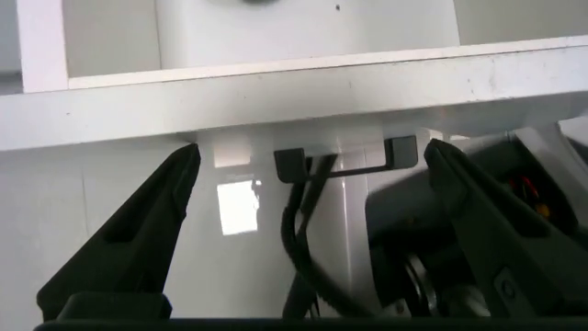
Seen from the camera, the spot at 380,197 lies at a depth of 17.5 inches.
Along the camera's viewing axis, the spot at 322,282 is 17.4 inches out.
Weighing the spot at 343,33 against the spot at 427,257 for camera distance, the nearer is the spot at 343,33.
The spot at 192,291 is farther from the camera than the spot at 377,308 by 7.1 inches.
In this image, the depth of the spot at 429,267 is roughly 18.6 inches.
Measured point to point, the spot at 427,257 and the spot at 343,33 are 14.2 inches apart.
